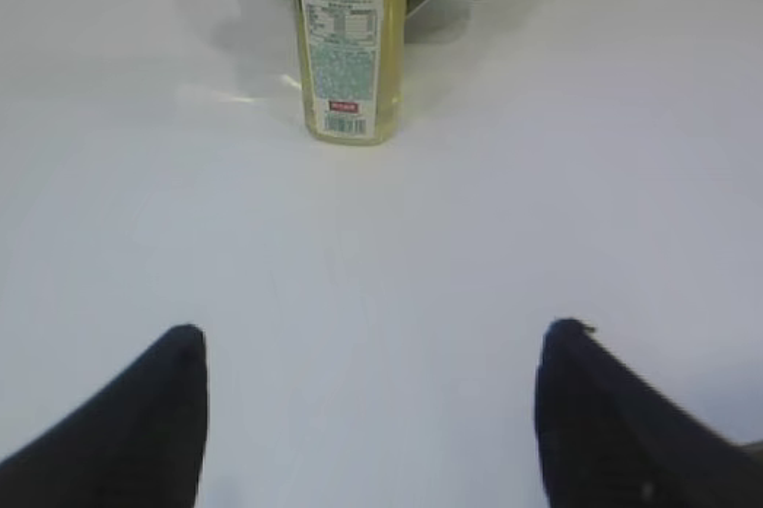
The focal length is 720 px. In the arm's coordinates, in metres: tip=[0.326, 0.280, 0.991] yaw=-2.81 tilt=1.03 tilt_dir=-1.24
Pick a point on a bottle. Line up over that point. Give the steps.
Bottle: pixel (352, 10)
Spot straight below the gripper: below the image
Offset right in the image ≈ -0.006 m
Offset up in the image ≈ 0.256 m
Image right, in the arm's axes = (cos(yaw), sin(yaw)) = (cos(-2.81), sin(-2.81)) = (-0.946, -0.326)
Image up, in the arm's axes = (-sin(yaw), cos(yaw)) = (0.326, -0.946)
Move = offset right · image right + offset up · image up = -0.006 · (-0.946, -0.326) + 0.256 · (0.326, -0.946) = (0.089, -0.240) m
New position = tip + move = (0.326, 0.280) + (0.089, -0.240) = (0.415, 0.040) m
Length of the move = √(0.089² + (-0.240)²) = 0.256 m
Lined up before moving (within 0.02 m)? 0.256 ≥ 0.02, so no
